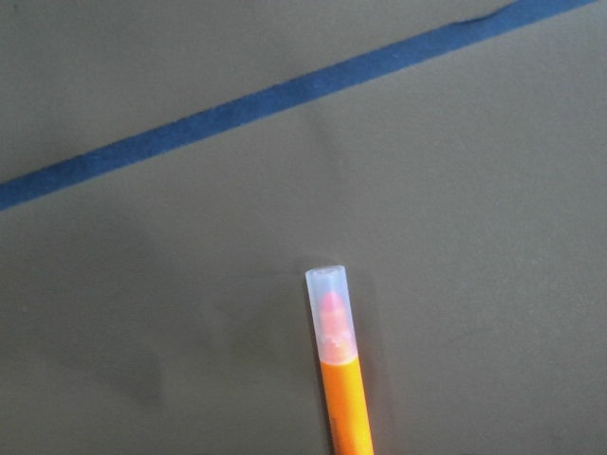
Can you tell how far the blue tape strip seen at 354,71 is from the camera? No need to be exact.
About 17 centimeters
